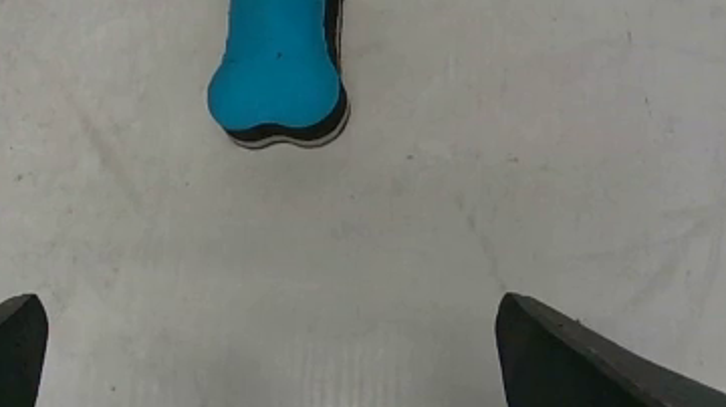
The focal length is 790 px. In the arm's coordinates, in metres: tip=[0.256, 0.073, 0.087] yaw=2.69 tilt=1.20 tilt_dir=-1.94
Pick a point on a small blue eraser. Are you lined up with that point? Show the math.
Small blue eraser: pixel (279, 81)
Where the gripper would land, going straight down: (340, 378)
Error right in the image ~ -0.011 m
Error up in the image ~ 0.086 m
Image right, in the arm's axes = (cos(yaw), sin(yaw)) = (cos(2.69), sin(2.69)) = (-0.900, 0.436)
Image up, in the arm's axes = (-sin(yaw), cos(yaw)) = (-0.436, -0.900)
Move = error right * image right + error up * image up = -0.011 * (-0.900, 0.436) + 0.086 * (-0.436, -0.900) = (-0.028, -0.082) m
Goal = tip + move = (0.256, 0.073) + (-0.028, -0.082) = (0.228, -0.009) m
Distance to move = sqrt((-0.028)**2 + (-0.082)**2) = 0.087 m
Lined up (within 0.02 m)? 0.087 >= 0.02, so no
